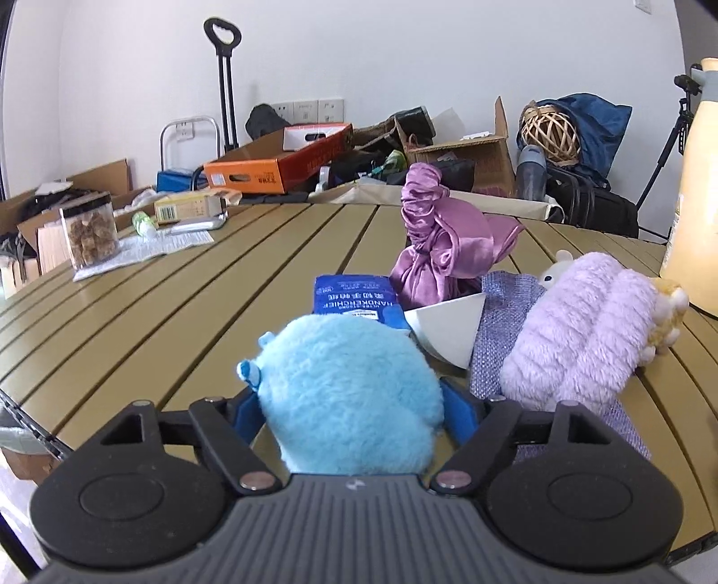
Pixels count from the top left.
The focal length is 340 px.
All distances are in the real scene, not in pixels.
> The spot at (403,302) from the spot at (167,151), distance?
approximately 1354 millimeters
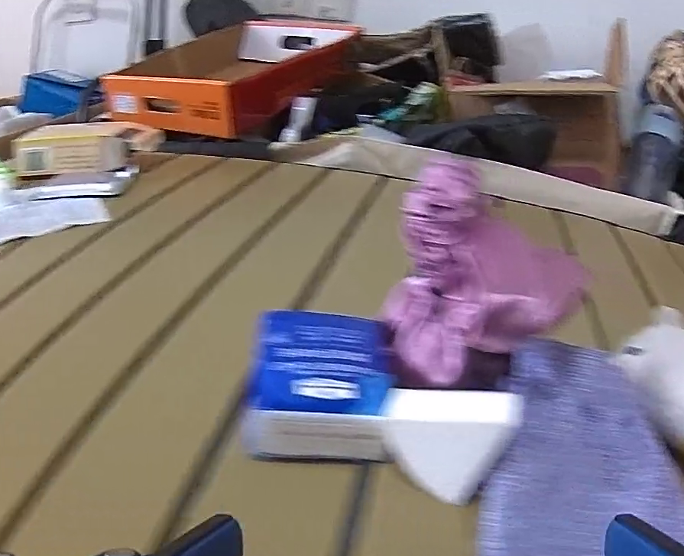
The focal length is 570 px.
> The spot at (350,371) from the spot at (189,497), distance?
approximately 79 millimeters
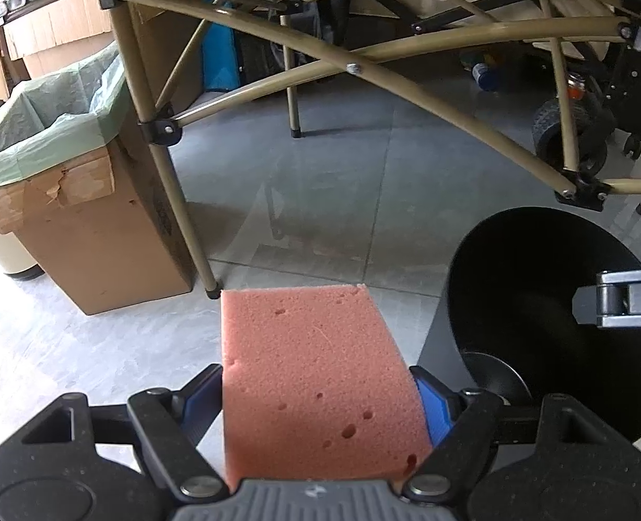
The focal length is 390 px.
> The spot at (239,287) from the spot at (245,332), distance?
approximately 468 millimeters
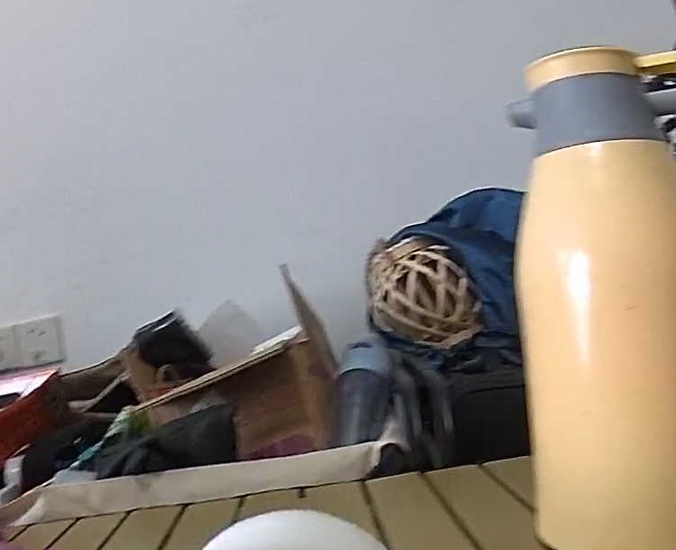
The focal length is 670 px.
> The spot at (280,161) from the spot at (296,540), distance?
approximately 1169 millimeters
